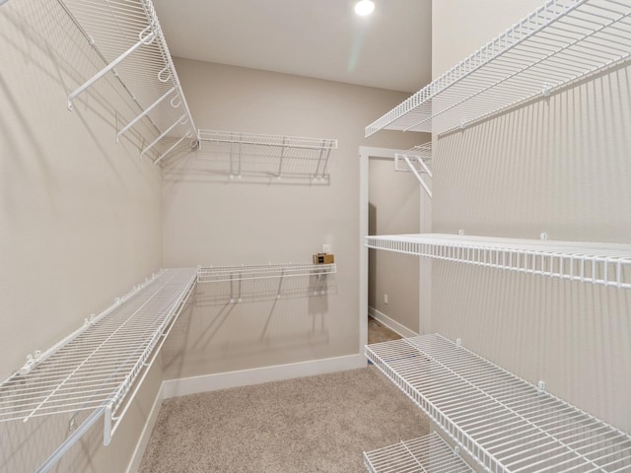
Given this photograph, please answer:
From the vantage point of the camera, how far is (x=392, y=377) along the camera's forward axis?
0.98 metres

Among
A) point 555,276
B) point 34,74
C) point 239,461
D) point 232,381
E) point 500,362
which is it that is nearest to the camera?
point 555,276

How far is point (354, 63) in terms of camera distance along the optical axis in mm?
2227

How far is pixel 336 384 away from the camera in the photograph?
236 centimetres

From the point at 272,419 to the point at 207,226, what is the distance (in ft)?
4.71

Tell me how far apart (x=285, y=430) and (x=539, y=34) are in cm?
218

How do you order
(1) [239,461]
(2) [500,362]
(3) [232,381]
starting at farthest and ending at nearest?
(3) [232,381] → (1) [239,461] → (2) [500,362]

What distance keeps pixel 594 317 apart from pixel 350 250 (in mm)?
1954

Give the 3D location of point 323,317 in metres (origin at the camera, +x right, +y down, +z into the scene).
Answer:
(0.07, 0.71, 2.57)

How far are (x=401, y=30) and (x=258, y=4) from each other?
886mm

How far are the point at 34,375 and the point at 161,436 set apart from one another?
4.60ft

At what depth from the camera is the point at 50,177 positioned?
2.82 ft

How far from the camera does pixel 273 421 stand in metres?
1.92

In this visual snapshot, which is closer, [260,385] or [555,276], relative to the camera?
[555,276]

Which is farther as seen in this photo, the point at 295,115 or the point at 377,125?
the point at 295,115

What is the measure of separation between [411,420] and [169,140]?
258 centimetres

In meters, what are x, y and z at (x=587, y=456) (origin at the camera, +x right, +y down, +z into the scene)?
(0.62, 0.51, 0.67)

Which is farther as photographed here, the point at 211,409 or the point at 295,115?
the point at 295,115

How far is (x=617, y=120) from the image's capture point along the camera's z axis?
2.19ft

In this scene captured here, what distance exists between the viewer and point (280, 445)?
1713 mm

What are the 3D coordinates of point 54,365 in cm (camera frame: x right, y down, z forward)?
(-70, 34, 78)

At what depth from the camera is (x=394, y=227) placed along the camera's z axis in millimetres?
3572

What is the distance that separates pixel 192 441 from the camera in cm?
175
